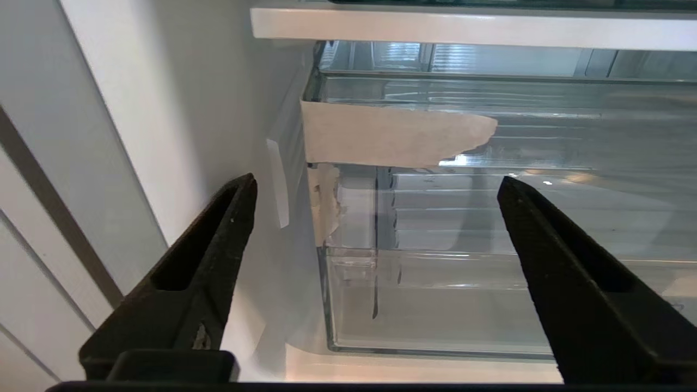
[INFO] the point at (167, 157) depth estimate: 4.2 inches.
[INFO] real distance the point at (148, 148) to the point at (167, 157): 0.2 inches.
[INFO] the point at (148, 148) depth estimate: 4.1 inches.
